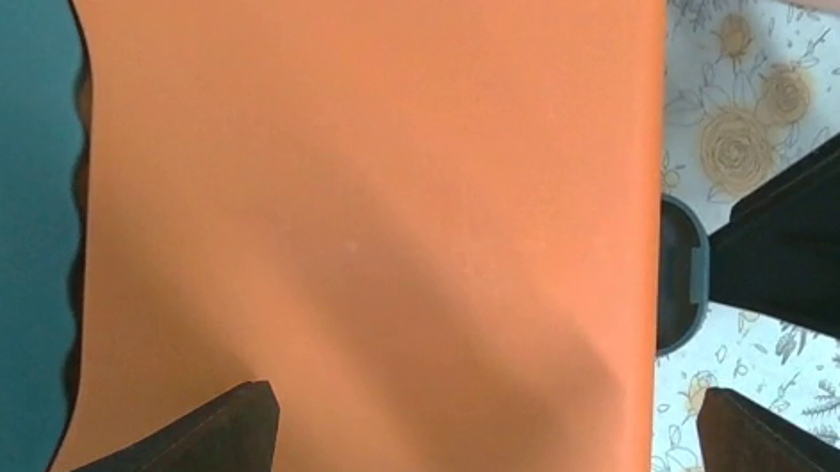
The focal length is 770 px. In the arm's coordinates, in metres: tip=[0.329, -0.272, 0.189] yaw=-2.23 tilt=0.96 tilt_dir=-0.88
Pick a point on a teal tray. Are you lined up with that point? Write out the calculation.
Teal tray: pixel (22, 130)
Where the gripper would land if lowered vertically: (461, 393)
Error right in the image ≈ -0.087 m
Error up in the image ≈ 0.050 m
Image right, in the arm's axes = (cos(yaw), sin(yaw)) = (cos(-2.23), sin(-2.23)) = (-0.612, -0.790)
Image up, in the arm's axes = (-sin(yaw), cos(yaw)) = (0.790, -0.612)
Move = error right · image right + error up · image up = -0.087 · (-0.612, -0.790) + 0.050 · (0.790, -0.612) = (0.093, 0.038) m
Target = tip + move = (0.329, -0.272) + (0.093, 0.038) = (0.422, -0.234) m
Length of the move = √(0.093² + 0.038²) = 0.100 m
Lined up (within 0.02 m)? 0.100 ≥ 0.02, so no
